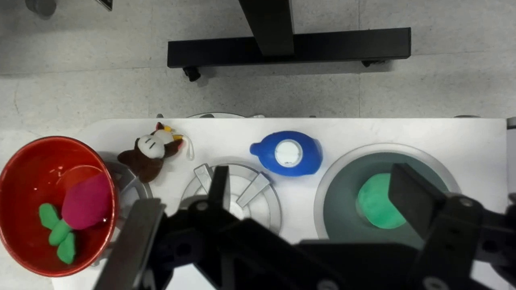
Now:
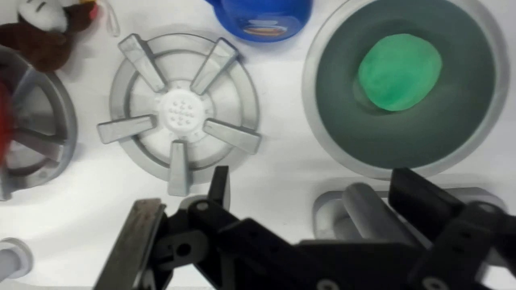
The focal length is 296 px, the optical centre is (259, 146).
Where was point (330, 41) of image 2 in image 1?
[335, 177]
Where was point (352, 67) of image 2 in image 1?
[352, 194]
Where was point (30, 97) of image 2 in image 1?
[127, 193]
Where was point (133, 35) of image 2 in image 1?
[204, 164]
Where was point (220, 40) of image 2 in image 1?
[260, 173]
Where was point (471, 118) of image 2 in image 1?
hidden
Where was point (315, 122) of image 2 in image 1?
[322, 233]
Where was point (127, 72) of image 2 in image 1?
[195, 185]
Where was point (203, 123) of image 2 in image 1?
hidden
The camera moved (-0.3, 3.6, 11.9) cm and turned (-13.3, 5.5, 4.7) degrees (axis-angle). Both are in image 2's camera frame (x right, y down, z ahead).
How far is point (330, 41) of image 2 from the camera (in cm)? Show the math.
Match in image 1: (335, 177)
Lens distortion: small
Corrected for the turn = (335, 177) rotated by (13.3, -5.5, -4.7) degrees = (305, 103)
Parallax in y = 103 - 41 = 62 px
Pixels from centre = 103 - 146 = -43 px
Depth = (focal length * move down - pixels from centre * move ahead) / parallax = (296 * 3.6 - (-43) * 11.9) / 62 = (1065.6 - (-511.7)) / 62 = 1577.3 / 62 = 25.4 cm
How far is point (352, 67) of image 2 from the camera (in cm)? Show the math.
Match in image 1: (352, 194)
Lens distortion: small
Corrected for the turn = (352, 194) rotated by (13.3, -5.5, -4.7) degrees = (322, 118)
Parallax in y = 118 - 67 = 51 px
Pixels from centre = 118 - 146 = -28 px
Depth = (focal length * move down - pixels from centre * move ahead) / parallax = (296 * 3.6 - (-28) * 11.9) / 51 = (1065.6 - (-333.2)) / 51 = 1398.8 / 51 = 27.4 cm
